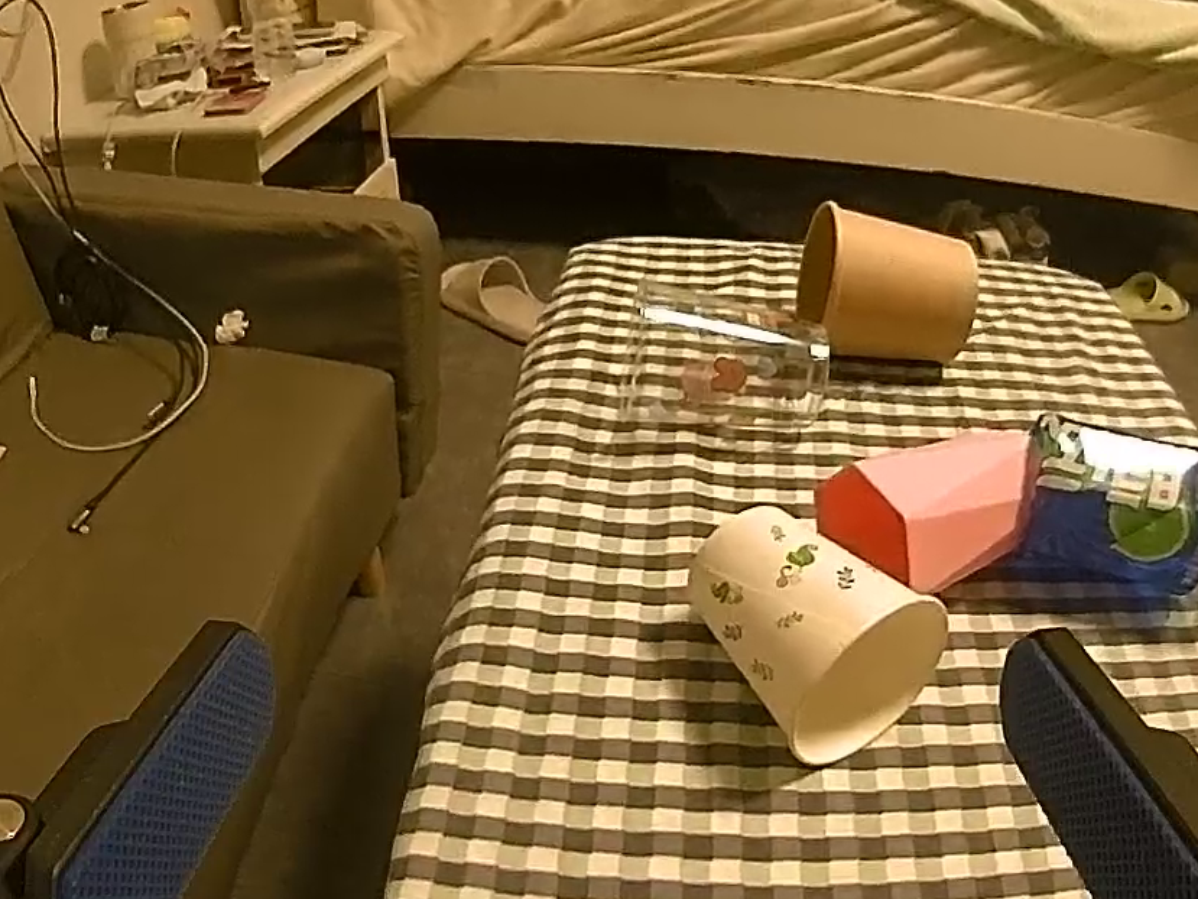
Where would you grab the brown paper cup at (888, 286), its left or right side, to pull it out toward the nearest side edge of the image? right
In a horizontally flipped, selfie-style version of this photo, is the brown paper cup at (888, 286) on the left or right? left
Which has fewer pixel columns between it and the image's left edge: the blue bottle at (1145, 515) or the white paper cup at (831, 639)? the white paper cup
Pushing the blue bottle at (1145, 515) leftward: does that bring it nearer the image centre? yes
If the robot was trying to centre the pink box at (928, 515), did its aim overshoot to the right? no
